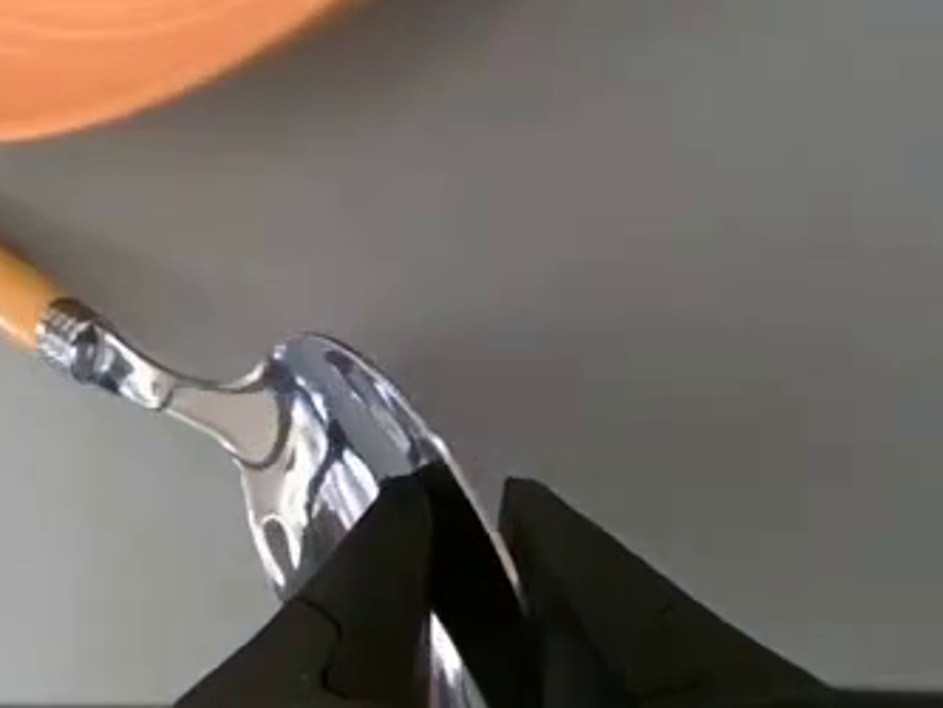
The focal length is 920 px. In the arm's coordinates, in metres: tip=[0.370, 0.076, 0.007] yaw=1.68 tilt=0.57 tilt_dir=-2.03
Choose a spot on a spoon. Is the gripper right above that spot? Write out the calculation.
Spoon: at (318, 429)
Going straight down, the gripper lands at: (451, 524)
Error right in the picture ≈ -0.018 m
Error up in the picture ≈ 0.011 m
Picture right, in the arm's axes = (cos(yaw), sin(yaw)) = (cos(1.68), sin(1.68)) = (-0.109, 0.994)
Picture up, in the arm's axes = (-sin(yaw), cos(yaw)) = (-0.994, -0.109)
Move = error right × picture right + error up × picture up = -0.018 × (-0.109, 0.994) + 0.011 × (-0.994, -0.109) = (-0.009, -0.019) m
New position = tip + move = (0.370, 0.076) + (-0.009, -0.019) = (0.361, 0.057) m
Distance to move = √((-0.009)² + (-0.019)²) = 0.021 m
Lined up (within 0.02 m)? 0.021 ≥ 0.02, so no
